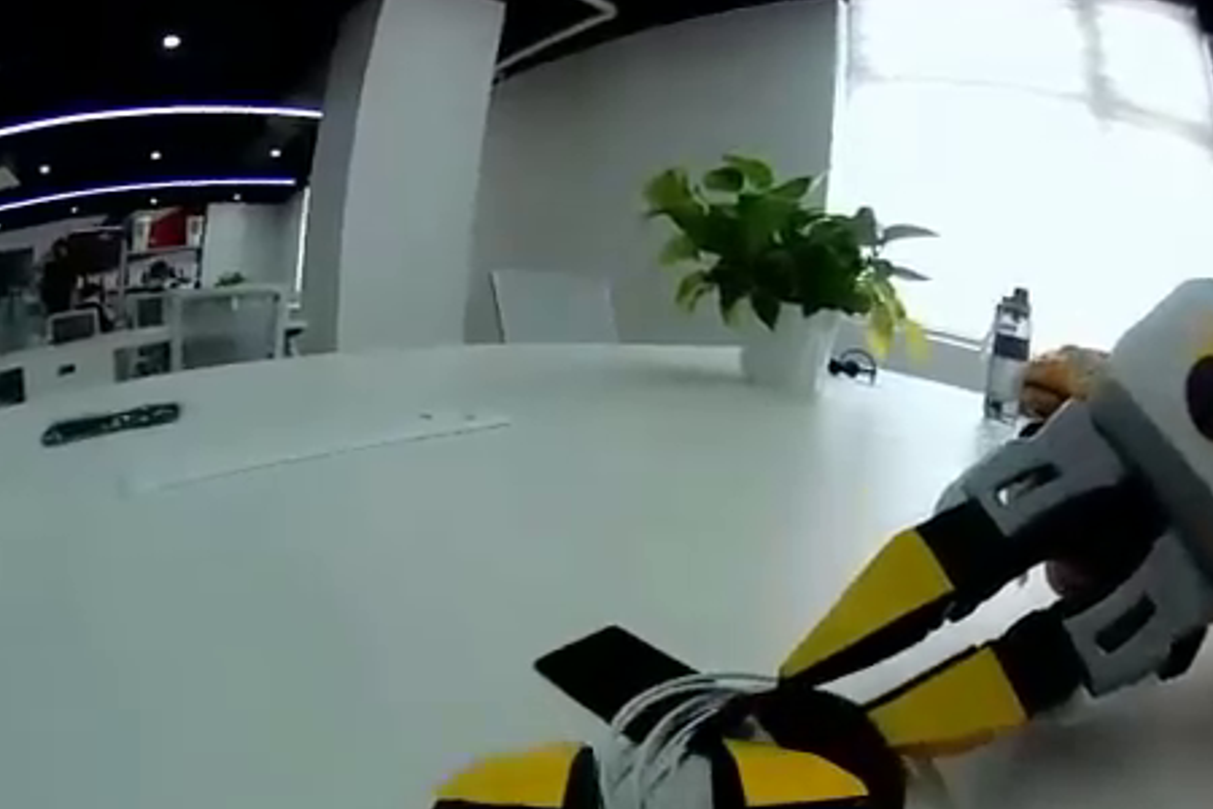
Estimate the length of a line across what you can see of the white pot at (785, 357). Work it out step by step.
Actual size ≈ 13.1 cm
Edges: (741, 334), (827, 356)
Size in pixels = √((827 − 741)² + (356 − 334)²) = 89 px
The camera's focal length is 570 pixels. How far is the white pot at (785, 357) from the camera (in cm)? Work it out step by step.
Depth = focal length × actual size / size in pixels = 570 × 13.1 / 89 = 83.9 cm
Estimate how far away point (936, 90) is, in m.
1.71
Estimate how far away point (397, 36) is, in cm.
187.1
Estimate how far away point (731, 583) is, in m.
0.23
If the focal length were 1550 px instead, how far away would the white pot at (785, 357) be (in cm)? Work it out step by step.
Depth = focal length × actual size / size in pixels = 1550 × 13.1 / 89 = 228.1 cm
